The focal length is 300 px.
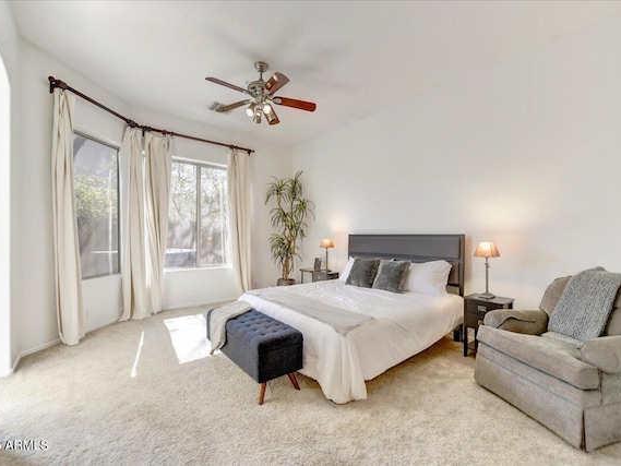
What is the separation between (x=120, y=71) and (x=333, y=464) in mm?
4619

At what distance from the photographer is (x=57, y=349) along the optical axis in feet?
11.2

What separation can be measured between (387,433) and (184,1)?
12.2 feet

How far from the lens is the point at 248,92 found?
3.19 m

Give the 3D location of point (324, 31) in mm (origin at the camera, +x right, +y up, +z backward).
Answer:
(143, 1965, -2871)

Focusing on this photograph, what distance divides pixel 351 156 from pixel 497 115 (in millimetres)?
2386

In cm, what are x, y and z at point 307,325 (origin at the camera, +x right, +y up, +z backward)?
(-2, -81, -259)

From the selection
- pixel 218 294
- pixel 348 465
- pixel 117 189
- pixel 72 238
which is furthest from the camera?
pixel 218 294

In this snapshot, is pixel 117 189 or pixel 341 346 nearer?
pixel 341 346

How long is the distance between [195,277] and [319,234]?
8.14 feet

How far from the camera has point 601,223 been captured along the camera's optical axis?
267 cm

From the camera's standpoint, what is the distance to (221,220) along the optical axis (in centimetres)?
584

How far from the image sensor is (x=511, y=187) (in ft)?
10.9

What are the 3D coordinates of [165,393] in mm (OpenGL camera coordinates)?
(-1215, -1347, -2522)

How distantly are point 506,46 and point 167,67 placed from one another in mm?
3830

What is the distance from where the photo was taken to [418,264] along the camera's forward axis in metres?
3.87

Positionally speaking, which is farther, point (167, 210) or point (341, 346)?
point (167, 210)

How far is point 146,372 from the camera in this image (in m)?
2.89

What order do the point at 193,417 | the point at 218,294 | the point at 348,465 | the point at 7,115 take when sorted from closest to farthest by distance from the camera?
the point at 348,465 < the point at 193,417 < the point at 7,115 < the point at 218,294

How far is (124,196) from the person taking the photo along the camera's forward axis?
4528mm

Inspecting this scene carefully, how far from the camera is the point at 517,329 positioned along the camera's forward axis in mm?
2498

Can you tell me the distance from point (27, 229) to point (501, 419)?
477 cm

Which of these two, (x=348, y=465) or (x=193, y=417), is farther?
(x=193, y=417)
